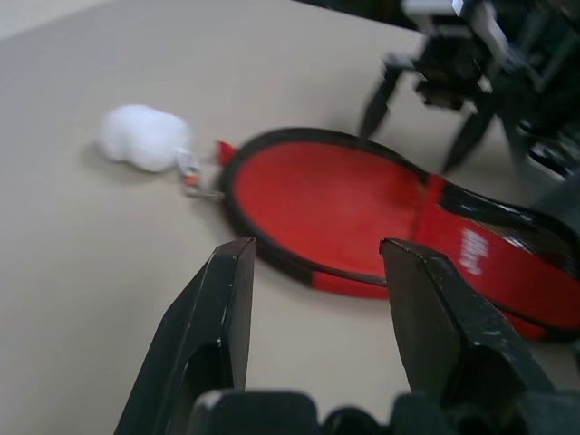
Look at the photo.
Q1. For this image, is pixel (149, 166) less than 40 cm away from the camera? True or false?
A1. True

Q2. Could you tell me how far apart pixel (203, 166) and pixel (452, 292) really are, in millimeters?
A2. Approximately 258 mm

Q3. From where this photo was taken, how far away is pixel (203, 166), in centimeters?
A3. Approximately 29.8 cm

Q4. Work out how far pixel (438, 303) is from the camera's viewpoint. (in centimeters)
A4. Approximately 6.9 cm

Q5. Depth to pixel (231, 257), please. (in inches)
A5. Approximately 3.1 in

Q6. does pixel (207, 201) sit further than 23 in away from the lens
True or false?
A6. False

